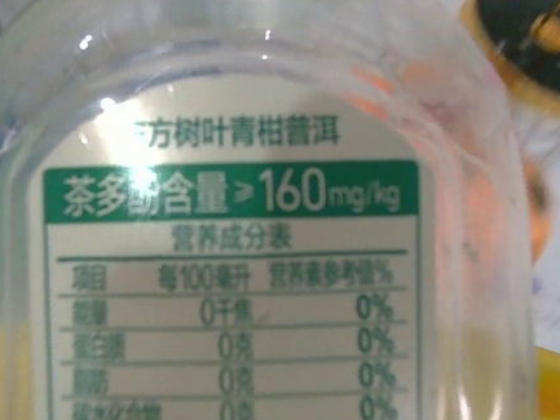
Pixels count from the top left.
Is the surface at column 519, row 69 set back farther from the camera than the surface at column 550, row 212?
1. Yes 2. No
1

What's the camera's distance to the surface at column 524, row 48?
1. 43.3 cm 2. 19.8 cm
1

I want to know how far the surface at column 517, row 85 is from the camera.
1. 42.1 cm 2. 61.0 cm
1

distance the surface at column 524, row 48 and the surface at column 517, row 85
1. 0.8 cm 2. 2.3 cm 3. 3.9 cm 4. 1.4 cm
3

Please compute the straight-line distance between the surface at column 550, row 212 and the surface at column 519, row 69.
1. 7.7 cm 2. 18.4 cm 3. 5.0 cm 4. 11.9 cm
2

